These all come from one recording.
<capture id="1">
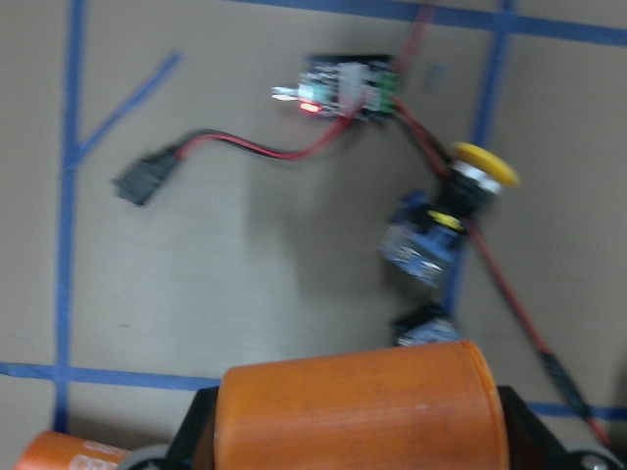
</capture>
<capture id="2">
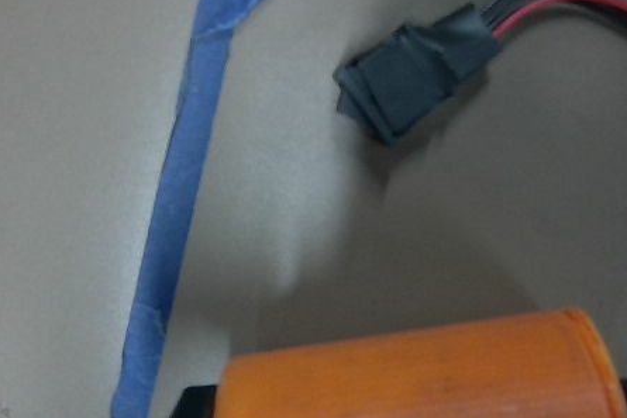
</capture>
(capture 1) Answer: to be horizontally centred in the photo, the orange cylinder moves left.
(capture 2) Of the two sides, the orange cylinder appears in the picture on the right.
